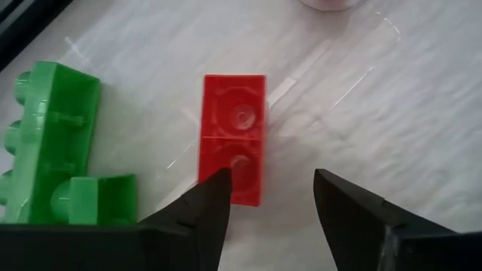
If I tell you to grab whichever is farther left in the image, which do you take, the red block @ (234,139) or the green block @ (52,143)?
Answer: the green block
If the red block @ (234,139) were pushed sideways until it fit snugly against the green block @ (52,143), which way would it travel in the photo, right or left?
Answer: left
